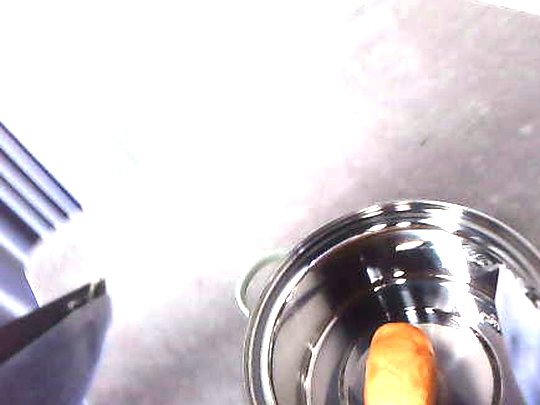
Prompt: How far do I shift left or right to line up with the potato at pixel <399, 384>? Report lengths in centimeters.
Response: Right by 6.7 cm.

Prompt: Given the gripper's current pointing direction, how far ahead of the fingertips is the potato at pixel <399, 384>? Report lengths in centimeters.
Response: 21.2 cm.

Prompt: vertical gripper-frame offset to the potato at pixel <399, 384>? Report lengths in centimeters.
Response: Down by 20.9 cm.

